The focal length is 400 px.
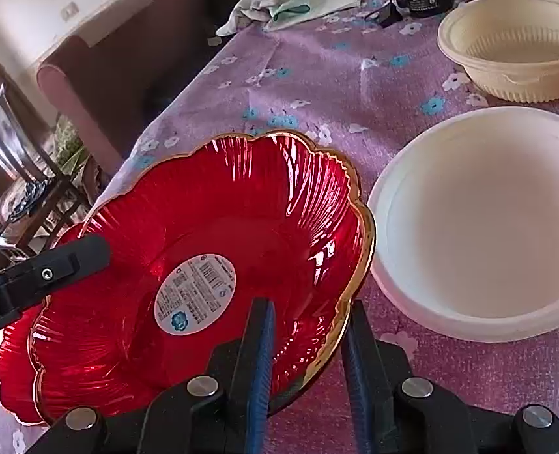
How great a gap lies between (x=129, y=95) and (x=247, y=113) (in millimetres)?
1199

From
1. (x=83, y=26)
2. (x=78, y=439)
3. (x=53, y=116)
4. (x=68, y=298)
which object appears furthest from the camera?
(x=53, y=116)

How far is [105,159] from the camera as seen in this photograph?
58.66 inches

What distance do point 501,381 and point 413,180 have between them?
0.380 feet

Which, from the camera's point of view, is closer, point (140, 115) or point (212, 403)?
point (212, 403)

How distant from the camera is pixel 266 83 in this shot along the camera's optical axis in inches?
19.01

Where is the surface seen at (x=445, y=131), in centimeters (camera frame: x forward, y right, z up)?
(20.9, 9.4, 5.4)

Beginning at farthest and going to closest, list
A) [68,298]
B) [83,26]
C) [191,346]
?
[83,26]
[68,298]
[191,346]

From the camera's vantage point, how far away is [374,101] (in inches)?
13.66

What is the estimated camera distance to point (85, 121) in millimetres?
1339

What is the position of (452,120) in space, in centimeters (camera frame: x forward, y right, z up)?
(21.0, 10.0, 6.1)

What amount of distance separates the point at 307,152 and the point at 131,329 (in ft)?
0.37

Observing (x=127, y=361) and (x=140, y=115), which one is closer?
(x=127, y=361)

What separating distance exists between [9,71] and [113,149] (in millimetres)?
2379

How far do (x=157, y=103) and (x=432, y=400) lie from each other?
5.112 ft

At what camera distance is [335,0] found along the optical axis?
0.59 meters

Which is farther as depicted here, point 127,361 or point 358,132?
point 358,132

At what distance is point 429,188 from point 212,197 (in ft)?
0.38

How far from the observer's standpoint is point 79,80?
123.8 cm

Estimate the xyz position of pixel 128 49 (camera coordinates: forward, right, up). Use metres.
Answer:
(1.392, -0.610, 0.692)

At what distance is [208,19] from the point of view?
1.67 meters

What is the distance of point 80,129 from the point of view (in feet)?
4.54

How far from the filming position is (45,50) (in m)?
2.47
